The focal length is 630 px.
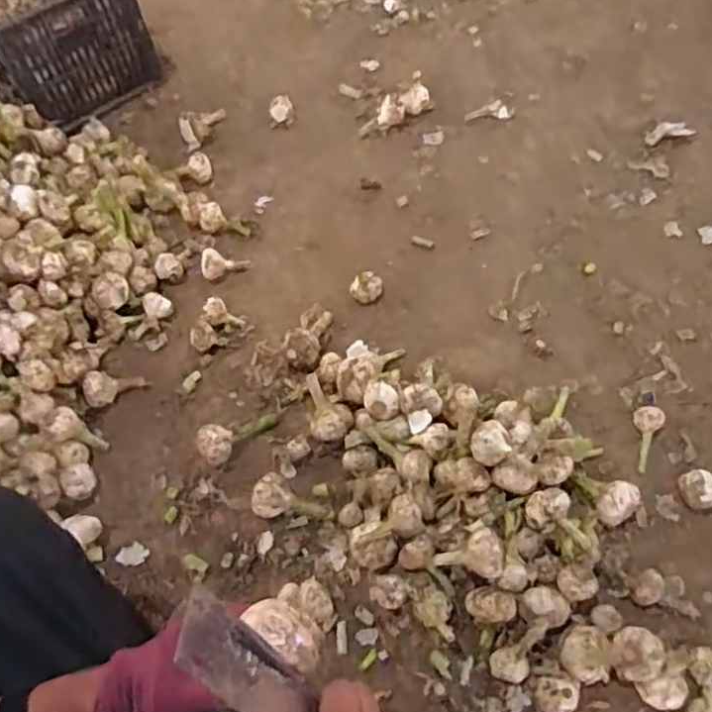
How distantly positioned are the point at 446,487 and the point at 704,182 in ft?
2.916

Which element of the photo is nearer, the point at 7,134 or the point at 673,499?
the point at 673,499

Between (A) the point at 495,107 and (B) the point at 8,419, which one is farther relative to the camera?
(A) the point at 495,107

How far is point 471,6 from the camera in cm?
170.1

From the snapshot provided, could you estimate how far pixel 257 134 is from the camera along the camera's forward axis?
1498 mm

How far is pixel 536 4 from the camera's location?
1.702 m

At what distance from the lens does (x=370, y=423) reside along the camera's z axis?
38.79 inches

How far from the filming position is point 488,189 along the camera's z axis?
4.403 ft

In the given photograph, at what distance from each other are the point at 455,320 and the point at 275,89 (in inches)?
31.29

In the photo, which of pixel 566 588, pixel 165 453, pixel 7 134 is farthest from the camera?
pixel 7 134

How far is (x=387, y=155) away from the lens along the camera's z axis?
1.429 metres

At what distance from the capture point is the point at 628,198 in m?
1.302

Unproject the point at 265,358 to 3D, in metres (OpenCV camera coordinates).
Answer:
(-0.159, 0.014, 1.128)

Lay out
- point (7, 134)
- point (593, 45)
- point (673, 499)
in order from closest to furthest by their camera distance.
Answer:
1. point (673, 499)
2. point (7, 134)
3. point (593, 45)

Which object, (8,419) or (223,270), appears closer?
(8,419)

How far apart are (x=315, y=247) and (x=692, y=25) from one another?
1.121 metres

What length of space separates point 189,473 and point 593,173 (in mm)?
999

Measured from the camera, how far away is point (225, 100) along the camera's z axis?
5.205 ft

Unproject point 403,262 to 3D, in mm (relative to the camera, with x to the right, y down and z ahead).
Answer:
(92, -168, 1241)

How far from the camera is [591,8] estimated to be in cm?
167.1

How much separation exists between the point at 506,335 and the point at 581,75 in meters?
0.762

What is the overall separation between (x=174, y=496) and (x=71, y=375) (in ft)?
0.903

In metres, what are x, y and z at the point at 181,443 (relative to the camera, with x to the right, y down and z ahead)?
(-0.292, 0.153, 1.052)
